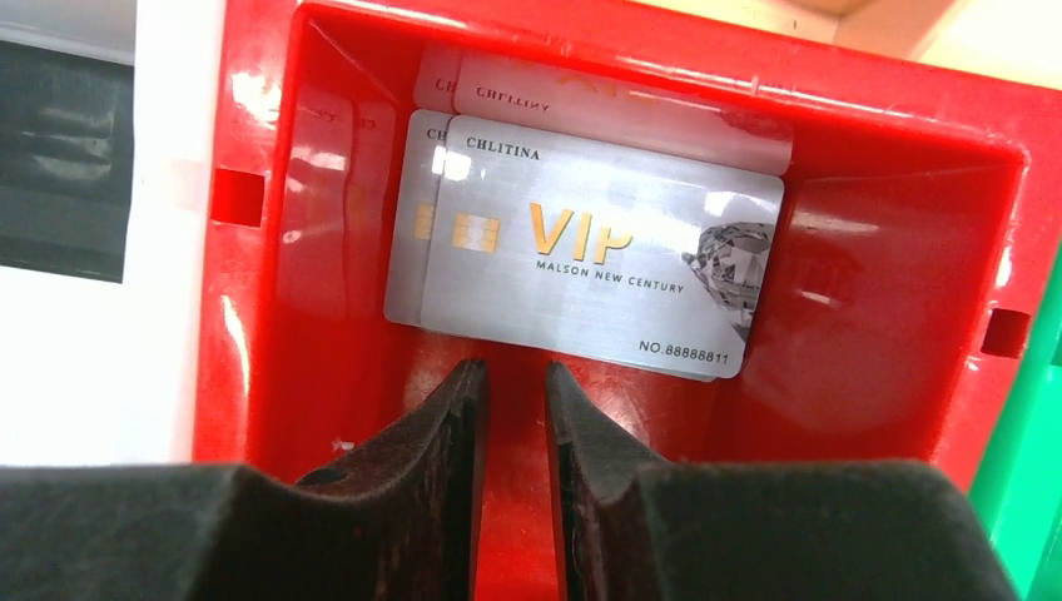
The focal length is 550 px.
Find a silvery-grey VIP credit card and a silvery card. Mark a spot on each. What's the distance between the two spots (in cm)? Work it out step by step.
Silvery-grey VIP credit card: at (603, 238), depth ≈ 13.7 cm
Silvery card: at (426, 138), depth ≈ 13.1 cm
Difference across the image ≈ 4.9 cm
Depth difference = 13.7 - 13.1 = 0.6 cm
Straight-line distance = sqrt(difference across the image^2 + depth difference^2) = sqrt(4.9^2 + 0.6^2) = 4.9 cm
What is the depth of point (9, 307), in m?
0.149
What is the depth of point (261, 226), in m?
0.072
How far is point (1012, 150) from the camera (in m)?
0.075
